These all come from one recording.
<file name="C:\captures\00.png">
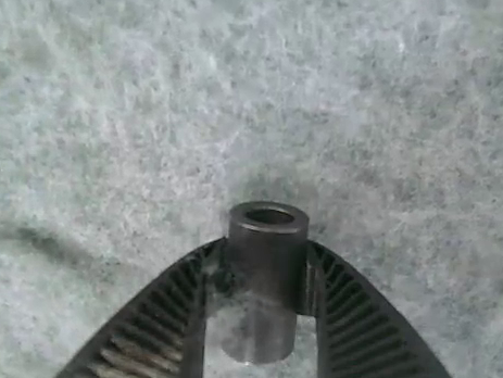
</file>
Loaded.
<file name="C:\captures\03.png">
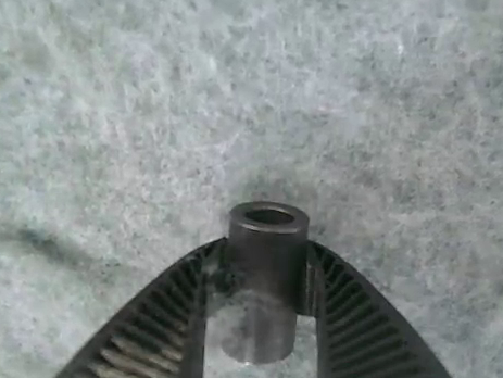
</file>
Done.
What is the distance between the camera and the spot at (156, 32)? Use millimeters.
122
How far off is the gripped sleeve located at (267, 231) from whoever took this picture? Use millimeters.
112
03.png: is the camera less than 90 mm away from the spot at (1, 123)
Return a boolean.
false
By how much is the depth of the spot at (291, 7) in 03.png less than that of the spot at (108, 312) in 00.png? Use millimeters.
23
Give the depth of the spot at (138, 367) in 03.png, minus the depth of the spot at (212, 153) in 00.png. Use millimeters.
-41
